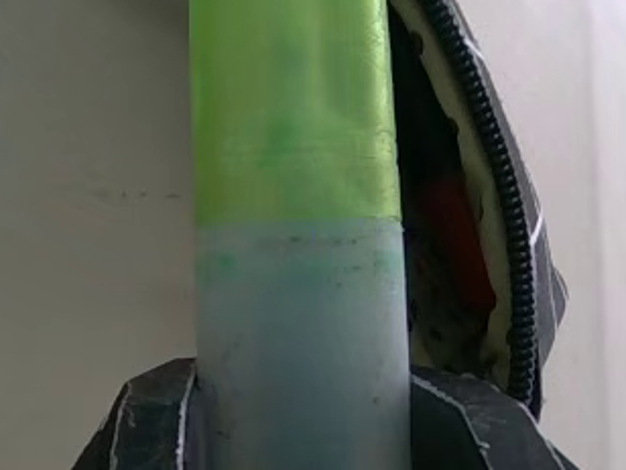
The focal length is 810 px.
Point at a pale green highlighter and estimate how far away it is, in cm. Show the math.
Position in the image: (301, 324)
Endpoints: (201, 379), (408, 371)
Apparent span = √((408 − 201)² + (379 − 371)²) = 207 px
True span ≈ 2.3 cm
Depth = focal length × true span ÷ apparent span = 810 × 2.3 ÷ 207 = 9.0 cm
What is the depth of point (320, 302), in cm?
8.6
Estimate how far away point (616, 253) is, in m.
0.250
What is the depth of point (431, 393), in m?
0.085
